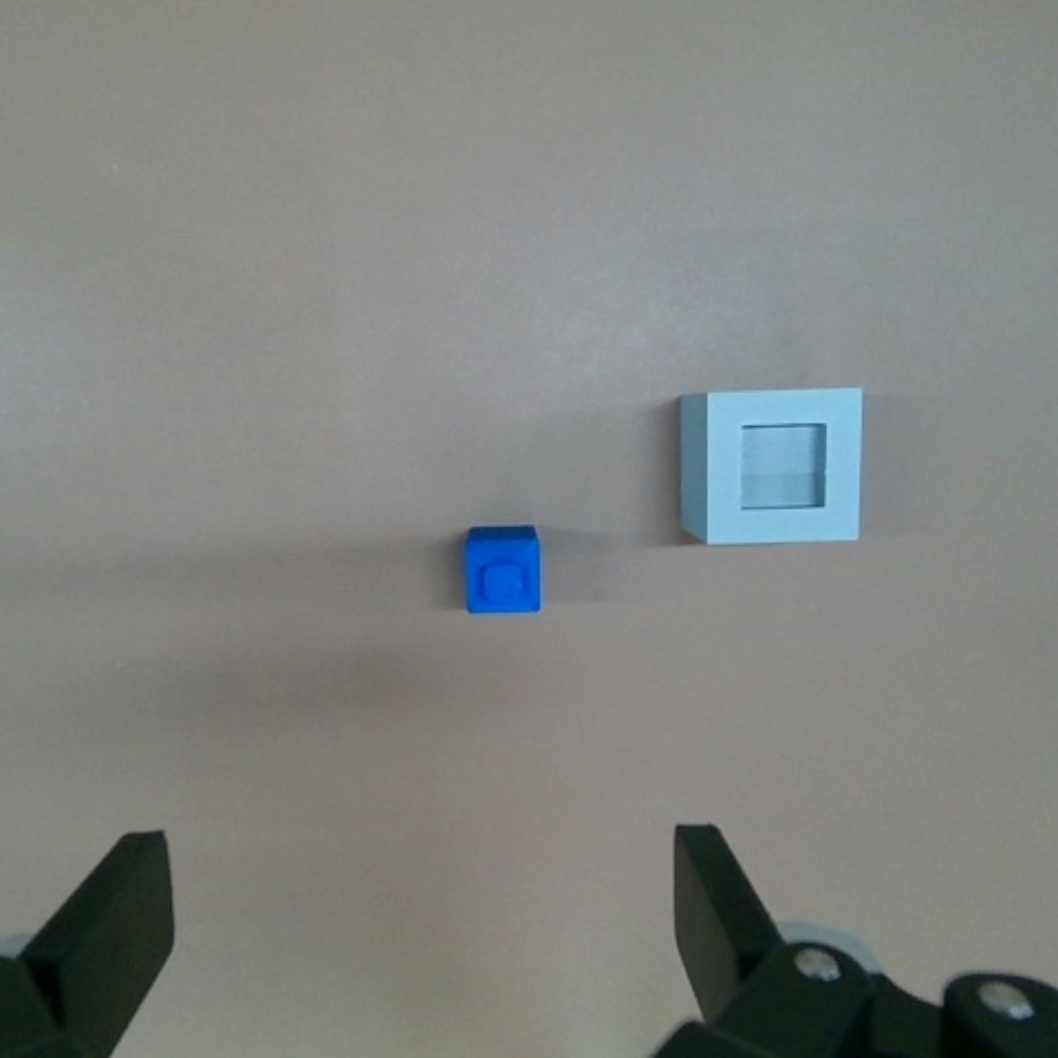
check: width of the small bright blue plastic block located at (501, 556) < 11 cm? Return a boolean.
True

